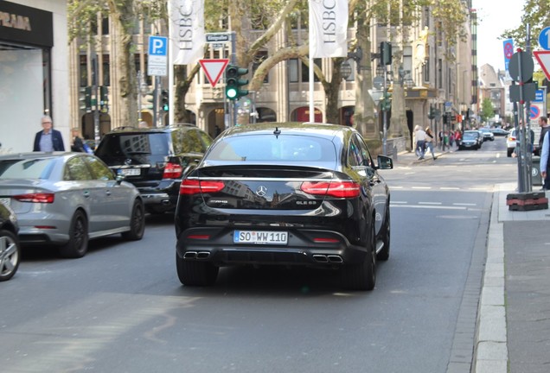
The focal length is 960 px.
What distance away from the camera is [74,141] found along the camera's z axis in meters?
21.6

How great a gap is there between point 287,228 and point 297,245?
0.19 m

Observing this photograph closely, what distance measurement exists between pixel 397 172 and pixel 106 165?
23.8 m

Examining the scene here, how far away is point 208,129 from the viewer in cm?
7469

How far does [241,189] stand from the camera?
914 centimetres

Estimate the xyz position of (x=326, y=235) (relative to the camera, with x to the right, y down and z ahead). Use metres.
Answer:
(0.48, 0.46, 9.00)

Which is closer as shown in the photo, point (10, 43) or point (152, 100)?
point (10, 43)

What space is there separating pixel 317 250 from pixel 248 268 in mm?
2438

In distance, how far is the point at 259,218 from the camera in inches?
356

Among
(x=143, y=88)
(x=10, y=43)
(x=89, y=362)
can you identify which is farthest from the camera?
(x=143, y=88)

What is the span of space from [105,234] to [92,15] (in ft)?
77.5

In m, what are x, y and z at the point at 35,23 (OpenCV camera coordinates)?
(-5.76, -3.92, 23.05)

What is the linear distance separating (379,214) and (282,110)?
61.4 metres

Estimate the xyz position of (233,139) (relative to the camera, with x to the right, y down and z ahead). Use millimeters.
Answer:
(-421, -483, 9828)

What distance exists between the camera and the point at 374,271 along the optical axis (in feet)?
32.0

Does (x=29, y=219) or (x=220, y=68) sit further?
(x=220, y=68)

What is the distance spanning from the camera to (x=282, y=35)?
71188mm

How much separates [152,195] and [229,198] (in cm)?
792

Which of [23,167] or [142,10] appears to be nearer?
[23,167]

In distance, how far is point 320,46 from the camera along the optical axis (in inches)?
1205

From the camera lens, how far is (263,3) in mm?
38062

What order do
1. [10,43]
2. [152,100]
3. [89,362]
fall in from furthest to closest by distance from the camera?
[152,100]
[10,43]
[89,362]

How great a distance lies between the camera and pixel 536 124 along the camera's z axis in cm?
4009
